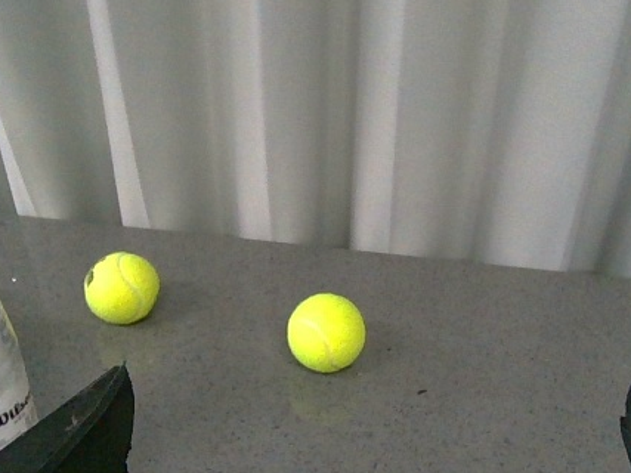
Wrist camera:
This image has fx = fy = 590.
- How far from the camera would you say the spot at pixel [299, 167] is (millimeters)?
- ~678 millimeters.
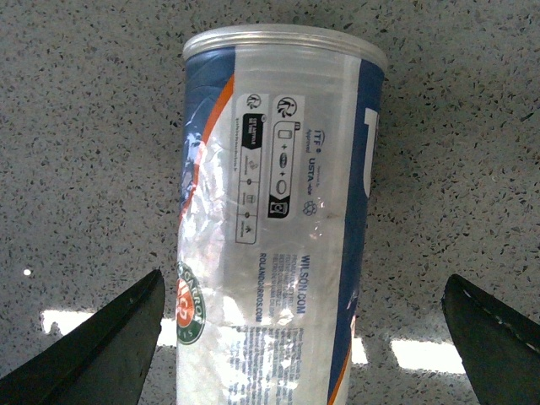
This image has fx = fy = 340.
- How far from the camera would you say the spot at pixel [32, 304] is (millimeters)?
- ~199 millimeters.
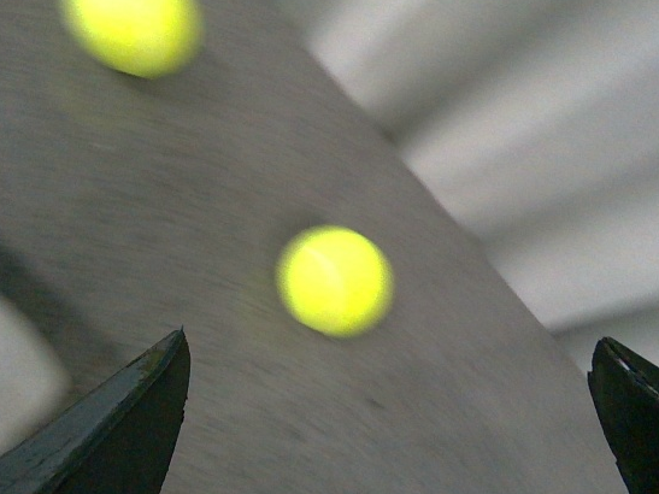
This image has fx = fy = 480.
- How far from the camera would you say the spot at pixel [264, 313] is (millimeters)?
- ~308 millimeters.
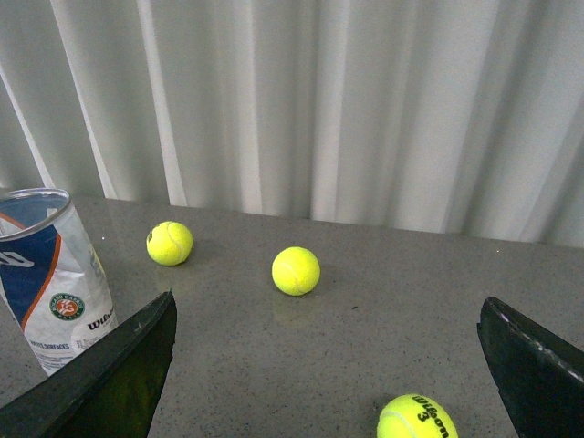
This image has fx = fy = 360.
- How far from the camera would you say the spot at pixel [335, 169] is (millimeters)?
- ~646 millimeters.
